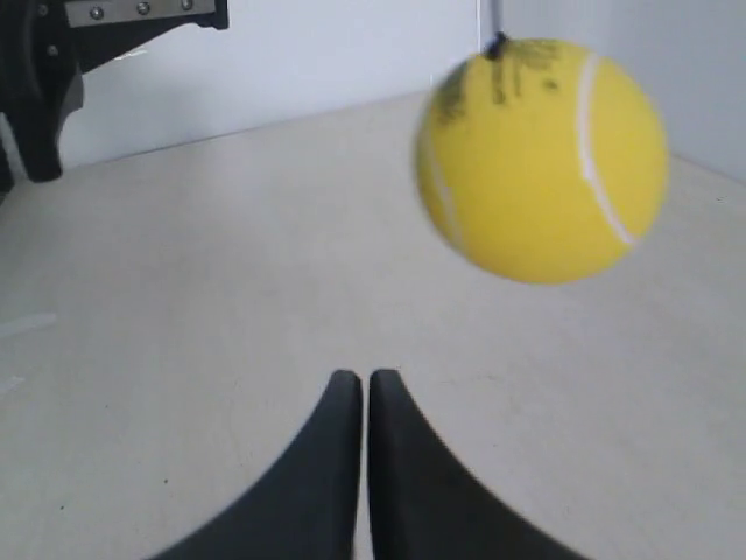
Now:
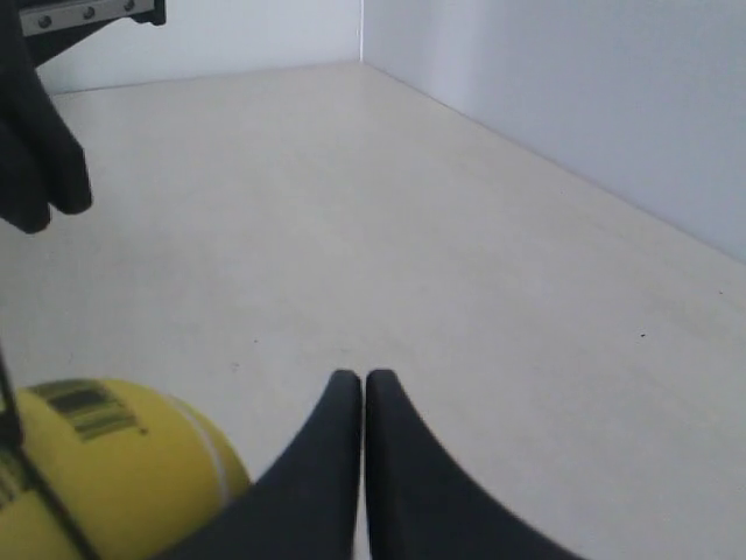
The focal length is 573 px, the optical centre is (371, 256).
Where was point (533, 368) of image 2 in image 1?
[702, 393]
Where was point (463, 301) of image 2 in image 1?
[611, 321]
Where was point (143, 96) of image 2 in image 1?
[268, 135]
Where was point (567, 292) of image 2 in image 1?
[731, 307]
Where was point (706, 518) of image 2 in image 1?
out of view
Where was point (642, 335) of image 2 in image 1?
out of view
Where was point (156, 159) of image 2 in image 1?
[285, 194]
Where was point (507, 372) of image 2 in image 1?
[673, 399]
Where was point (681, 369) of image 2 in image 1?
out of view
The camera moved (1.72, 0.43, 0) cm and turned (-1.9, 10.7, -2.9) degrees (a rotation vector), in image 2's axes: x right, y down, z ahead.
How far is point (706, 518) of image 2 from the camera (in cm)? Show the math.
In image 1: out of view, so can't triangulate
Depth ≈ 25.9 cm
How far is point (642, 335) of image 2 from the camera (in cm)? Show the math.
In image 1: out of view, so can't triangulate
Depth ≈ 36.5 cm
